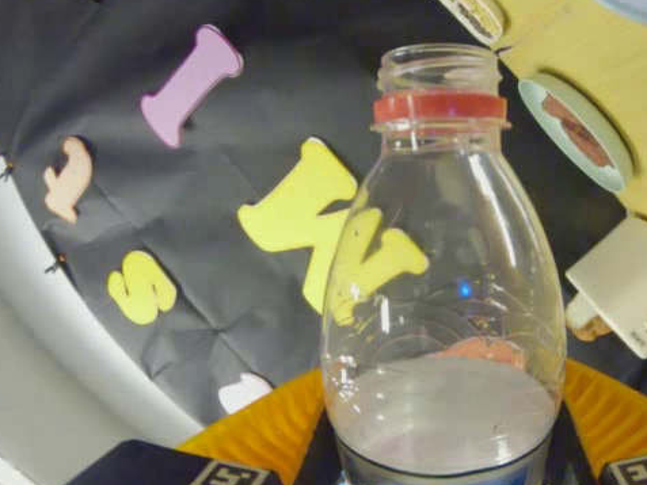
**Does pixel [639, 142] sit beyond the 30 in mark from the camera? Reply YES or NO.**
NO.

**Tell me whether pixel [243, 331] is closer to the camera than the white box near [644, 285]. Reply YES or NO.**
NO.

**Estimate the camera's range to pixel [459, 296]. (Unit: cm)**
About 8.4 cm.

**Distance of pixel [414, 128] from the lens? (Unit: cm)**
About 8.8 cm.

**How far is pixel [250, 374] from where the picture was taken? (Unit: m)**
About 0.988 m.

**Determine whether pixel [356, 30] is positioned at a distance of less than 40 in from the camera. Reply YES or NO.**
YES.

